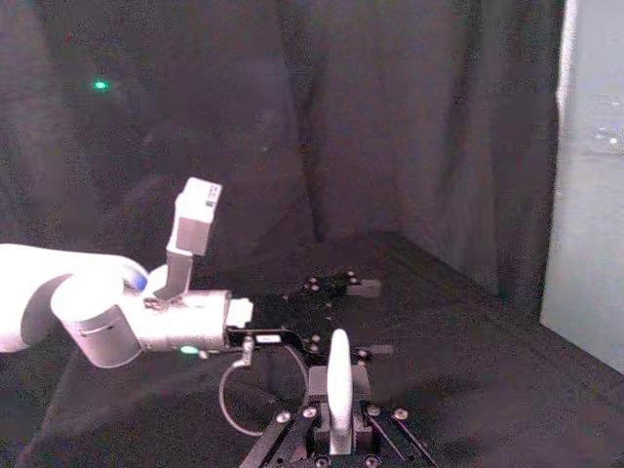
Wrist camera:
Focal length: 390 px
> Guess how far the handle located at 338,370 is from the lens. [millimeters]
142 mm.
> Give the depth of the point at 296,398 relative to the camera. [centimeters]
42.0 cm.
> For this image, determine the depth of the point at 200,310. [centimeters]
34.9 cm.
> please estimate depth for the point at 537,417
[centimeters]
37.2 cm.
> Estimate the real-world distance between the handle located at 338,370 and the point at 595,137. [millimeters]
766 mm.
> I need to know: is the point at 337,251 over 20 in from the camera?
Yep.
